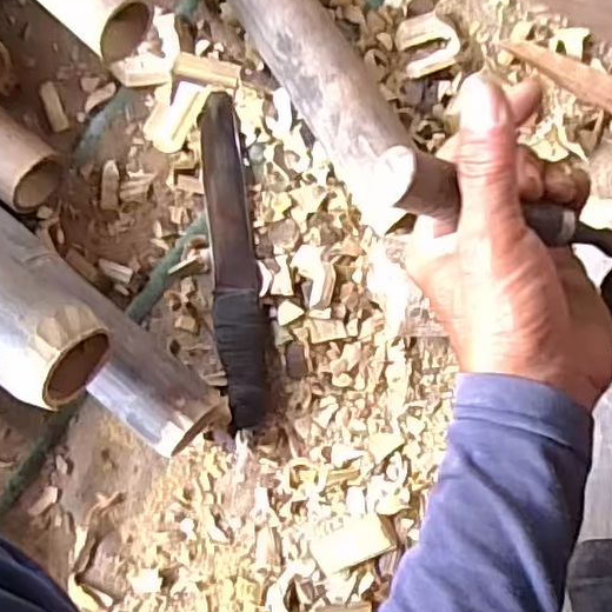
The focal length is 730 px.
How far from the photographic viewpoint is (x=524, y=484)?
28.5 centimetres

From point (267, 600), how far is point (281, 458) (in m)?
0.11

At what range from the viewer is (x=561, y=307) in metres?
0.30

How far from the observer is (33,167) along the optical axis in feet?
1.79

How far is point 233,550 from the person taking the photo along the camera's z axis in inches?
22.11

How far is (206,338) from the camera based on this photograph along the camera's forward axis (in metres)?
0.58

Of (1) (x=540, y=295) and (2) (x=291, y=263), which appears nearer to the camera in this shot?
(1) (x=540, y=295)

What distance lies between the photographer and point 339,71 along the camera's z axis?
521mm

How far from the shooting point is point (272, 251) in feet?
1.87

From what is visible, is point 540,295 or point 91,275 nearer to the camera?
point 540,295

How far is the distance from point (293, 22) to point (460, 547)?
389mm

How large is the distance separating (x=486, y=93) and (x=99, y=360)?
1.033 feet

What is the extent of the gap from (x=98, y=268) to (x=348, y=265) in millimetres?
200

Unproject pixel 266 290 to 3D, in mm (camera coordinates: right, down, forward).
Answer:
(-30, -12, 568)

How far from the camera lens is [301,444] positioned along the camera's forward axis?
0.56 m

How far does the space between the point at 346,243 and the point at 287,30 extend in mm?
158

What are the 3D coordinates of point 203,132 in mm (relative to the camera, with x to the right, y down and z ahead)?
(-80, -134, 572)

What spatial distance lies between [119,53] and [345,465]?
0.34 metres

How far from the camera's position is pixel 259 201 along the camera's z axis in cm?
57.4

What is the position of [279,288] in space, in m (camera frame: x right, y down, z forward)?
(-0.020, -0.013, 0.568)

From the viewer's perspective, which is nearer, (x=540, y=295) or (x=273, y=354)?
(x=540, y=295)
